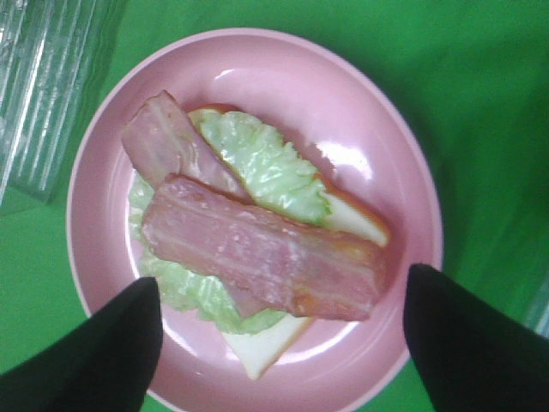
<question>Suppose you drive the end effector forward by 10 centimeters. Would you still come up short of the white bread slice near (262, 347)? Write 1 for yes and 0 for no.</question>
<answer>0</answer>
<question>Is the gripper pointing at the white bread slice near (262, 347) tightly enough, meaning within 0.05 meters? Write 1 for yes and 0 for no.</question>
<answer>0</answer>
